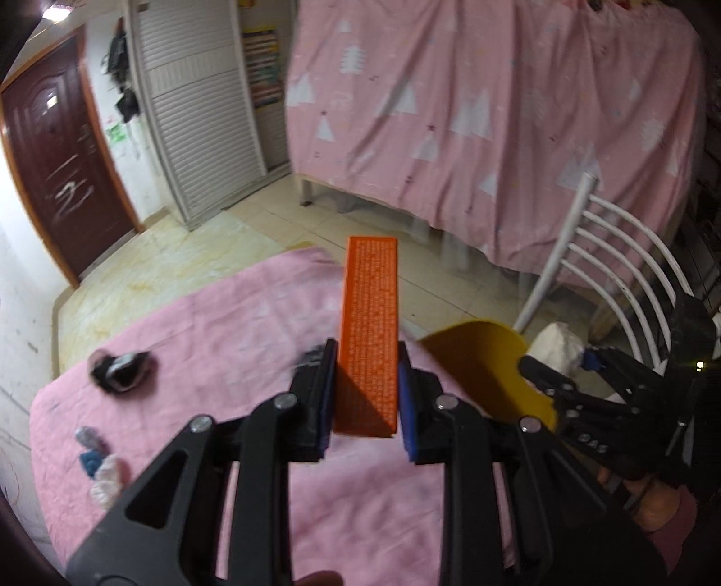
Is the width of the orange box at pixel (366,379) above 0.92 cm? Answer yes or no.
yes
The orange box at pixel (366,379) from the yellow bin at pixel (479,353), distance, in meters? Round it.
0.40 m
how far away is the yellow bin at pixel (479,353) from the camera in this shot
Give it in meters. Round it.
0.44 m
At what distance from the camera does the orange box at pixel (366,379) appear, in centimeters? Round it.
10 cm
